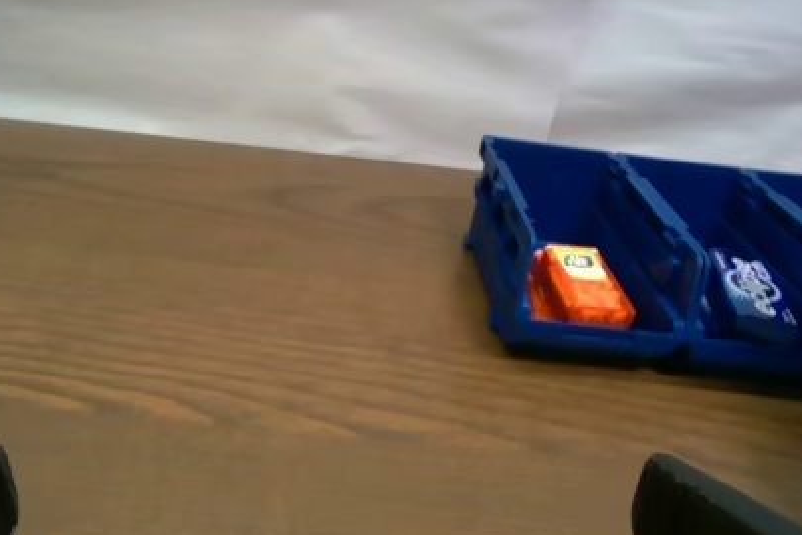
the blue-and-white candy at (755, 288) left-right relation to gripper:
right
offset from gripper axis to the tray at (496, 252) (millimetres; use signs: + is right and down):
(+100, +111)
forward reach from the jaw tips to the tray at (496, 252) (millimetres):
308
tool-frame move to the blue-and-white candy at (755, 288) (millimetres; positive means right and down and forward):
(+250, +116, +280)
